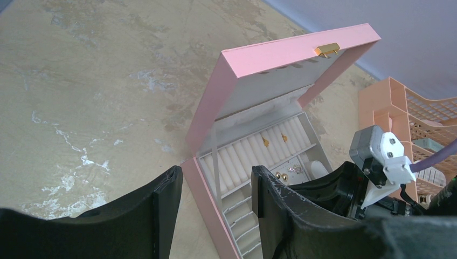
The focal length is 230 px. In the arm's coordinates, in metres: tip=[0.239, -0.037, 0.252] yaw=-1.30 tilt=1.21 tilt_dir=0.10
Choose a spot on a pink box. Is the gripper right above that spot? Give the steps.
Pink box: pixel (251, 129)
Spot straight below the gripper: (160, 195)
Offset right in the image ≈ 0.117 m
Offset up in the image ≈ 0.100 m
Image right, in the arm's axes = (cos(yaw), sin(yaw)) = (cos(-1.30), sin(-1.30)) = (0.267, -0.964)
Image up, in the arm's axes = (-sin(yaw), cos(yaw)) = (0.964, 0.267)
Move = offset right × image right + offset up × image up = 0.117 × (0.267, -0.964) + 0.100 × (0.964, 0.267) = (0.128, -0.086) m
New position = tip + move = (0.239, -0.037) + (0.128, -0.086) = (0.367, -0.123) m
Length of the move = √(0.128² + (-0.086)²) = 0.154 m
Lined up (within 0.02 m)? 0.154 ≥ 0.02, so no
